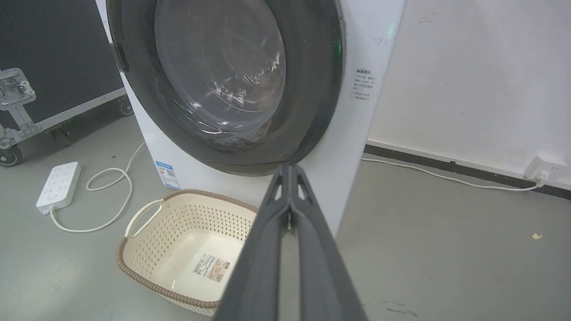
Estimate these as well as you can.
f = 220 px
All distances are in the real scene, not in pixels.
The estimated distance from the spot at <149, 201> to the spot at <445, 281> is 934 mm.
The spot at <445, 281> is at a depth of 562 mm.
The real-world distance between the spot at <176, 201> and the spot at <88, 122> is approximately 1077 mm.
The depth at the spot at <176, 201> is 587 mm.
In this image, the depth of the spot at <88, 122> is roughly 1203 mm.
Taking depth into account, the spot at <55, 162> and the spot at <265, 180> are 1023 mm apart.
